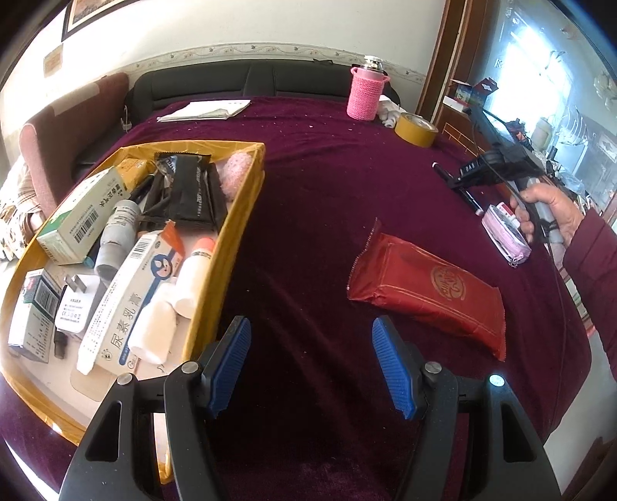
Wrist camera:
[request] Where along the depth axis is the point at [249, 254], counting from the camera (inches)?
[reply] 7.7 inches
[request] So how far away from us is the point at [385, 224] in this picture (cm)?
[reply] 25.2 centimeters
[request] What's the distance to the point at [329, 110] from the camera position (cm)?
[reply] 54.2 centimeters
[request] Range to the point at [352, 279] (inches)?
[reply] 6.9 inches
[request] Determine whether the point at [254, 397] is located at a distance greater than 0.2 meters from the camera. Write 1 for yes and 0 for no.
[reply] 0
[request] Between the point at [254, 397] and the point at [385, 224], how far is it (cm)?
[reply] 21.4 centimeters
